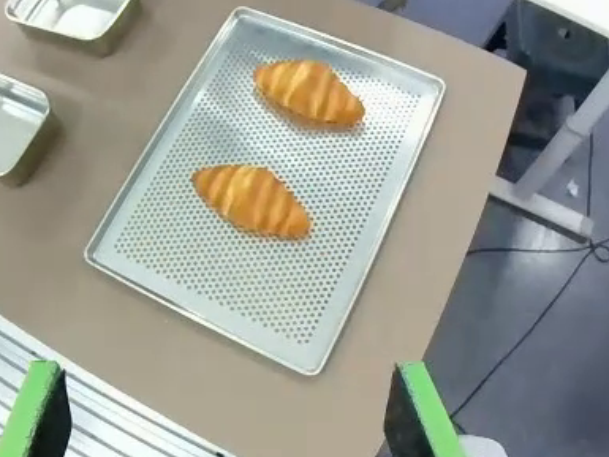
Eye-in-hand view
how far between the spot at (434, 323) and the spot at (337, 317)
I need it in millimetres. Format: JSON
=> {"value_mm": 110}
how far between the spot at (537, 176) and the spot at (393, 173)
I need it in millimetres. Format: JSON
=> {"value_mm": 873}
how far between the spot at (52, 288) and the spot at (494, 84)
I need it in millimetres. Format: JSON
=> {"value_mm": 623}
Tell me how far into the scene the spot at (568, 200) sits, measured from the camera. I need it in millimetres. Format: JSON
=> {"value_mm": 1623}
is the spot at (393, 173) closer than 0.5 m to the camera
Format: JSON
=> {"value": false}
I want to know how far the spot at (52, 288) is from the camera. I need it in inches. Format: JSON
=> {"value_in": 25.1}
